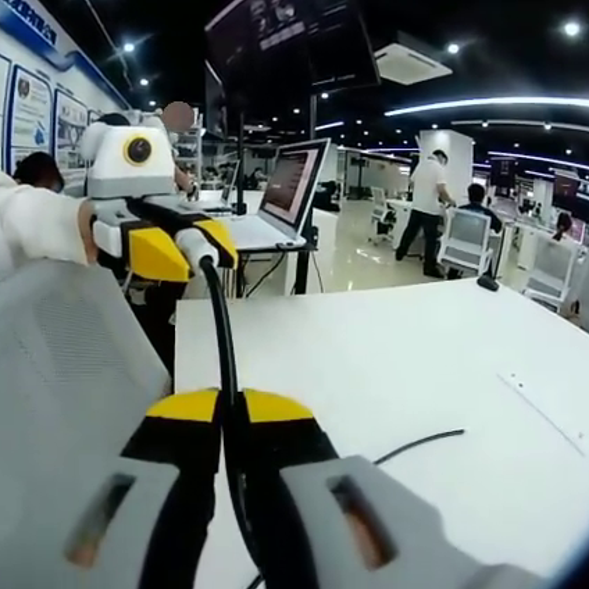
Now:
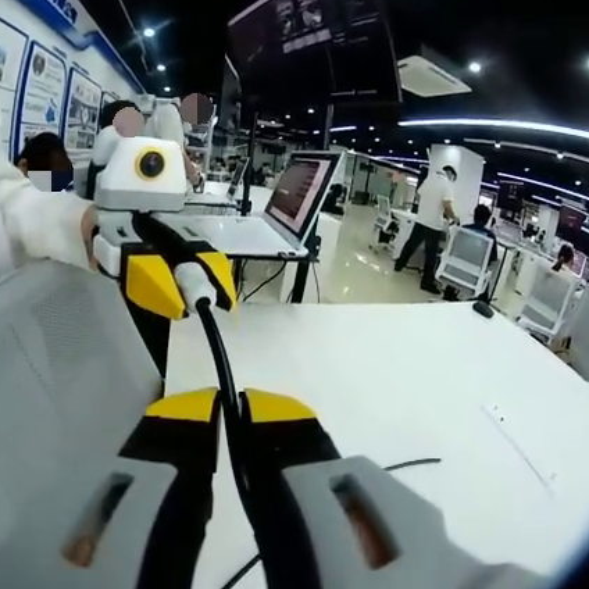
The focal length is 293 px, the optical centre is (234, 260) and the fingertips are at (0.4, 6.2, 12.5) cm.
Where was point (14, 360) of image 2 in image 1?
[14, 356]
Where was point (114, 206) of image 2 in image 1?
[108, 194]
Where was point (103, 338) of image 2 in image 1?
[106, 335]
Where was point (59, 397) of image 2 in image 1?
[61, 396]
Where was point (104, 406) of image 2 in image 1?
[109, 403]
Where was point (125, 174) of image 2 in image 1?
[115, 162]
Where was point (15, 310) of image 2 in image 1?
[15, 305]
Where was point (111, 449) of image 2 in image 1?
[114, 449]
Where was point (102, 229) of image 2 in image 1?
[99, 216]
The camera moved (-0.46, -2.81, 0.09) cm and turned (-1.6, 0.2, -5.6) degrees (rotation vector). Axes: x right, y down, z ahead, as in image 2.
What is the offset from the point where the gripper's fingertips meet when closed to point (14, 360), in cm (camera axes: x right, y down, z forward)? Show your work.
Match in image 1: (14, 356)
Lens distortion: too large to triangulate
Depth by eye ≈ 18.1 cm
Right of the camera ≈ -18.2 cm
Down from the camera ≈ 8.3 cm
Offset = (right, down, depth) − fingertips = (-18.2, 8.3, 18.1) − (0.4, 6.2, 12.5) = (-18.6, 2.1, 5.6) cm
Is that point where the fingertips would close? no
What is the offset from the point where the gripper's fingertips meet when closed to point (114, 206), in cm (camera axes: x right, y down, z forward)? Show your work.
Match in image 1: (108, 194)
Lens distortion: too large to triangulate
Depth by eye ≈ 21.6 cm
Right of the camera ≈ -9.5 cm
Down from the camera ≈ -4.3 cm
Offset = (right, down, depth) − fingertips = (-9.5, -4.3, 21.6) − (0.4, 6.2, 12.5) = (-9.9, -10.5, 9.1) cm
Is that point where the fingertips would close? no
